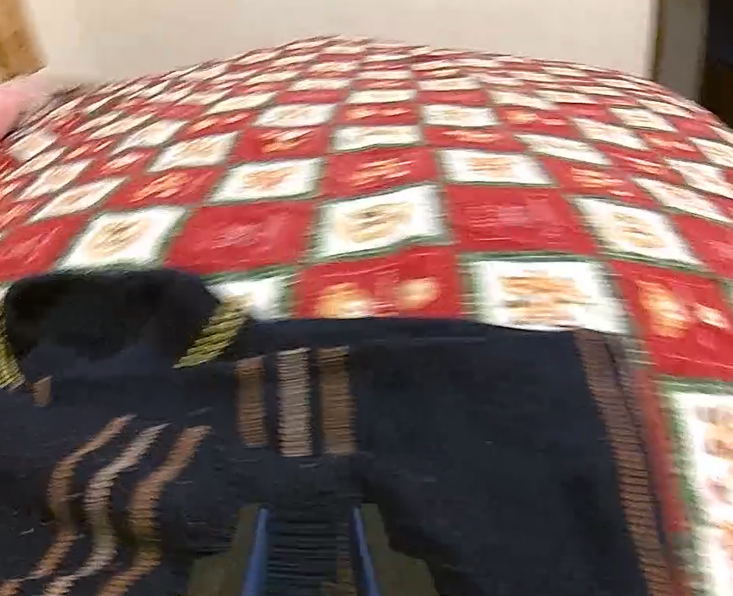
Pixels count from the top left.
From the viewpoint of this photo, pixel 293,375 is 195 mm away.
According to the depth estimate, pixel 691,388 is 201 mm from the camera.
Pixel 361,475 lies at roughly 156 mm from the camera.
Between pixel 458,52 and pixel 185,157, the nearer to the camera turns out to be pixel 185,157.
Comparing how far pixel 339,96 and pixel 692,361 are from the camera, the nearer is pixel 692,361.
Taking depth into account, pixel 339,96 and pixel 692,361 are 546 mm apart.
